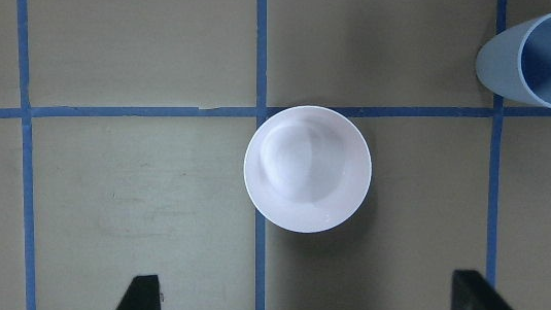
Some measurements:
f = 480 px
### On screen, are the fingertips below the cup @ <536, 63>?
yes

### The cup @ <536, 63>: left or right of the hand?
right

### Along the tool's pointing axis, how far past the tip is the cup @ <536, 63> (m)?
0.316

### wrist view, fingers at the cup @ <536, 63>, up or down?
up

